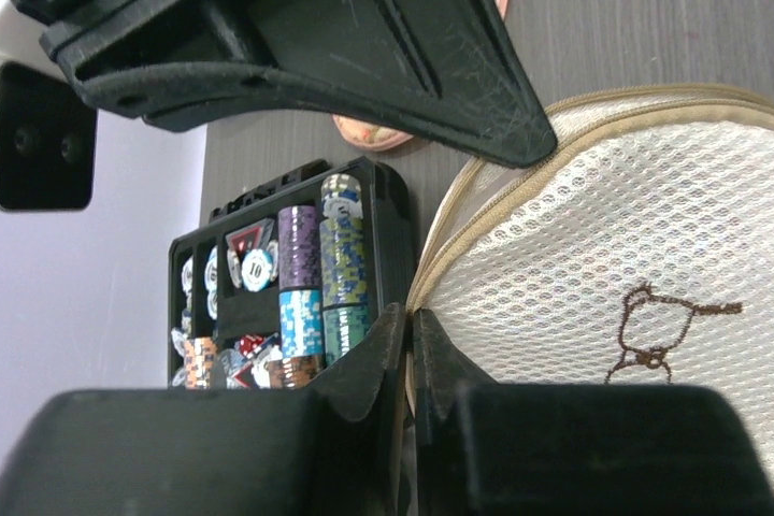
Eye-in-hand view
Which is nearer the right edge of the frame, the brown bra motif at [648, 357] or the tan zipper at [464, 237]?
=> the brown bra motif
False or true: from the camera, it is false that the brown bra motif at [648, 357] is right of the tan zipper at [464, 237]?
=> false
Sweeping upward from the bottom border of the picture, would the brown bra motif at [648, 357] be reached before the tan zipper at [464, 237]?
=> yes
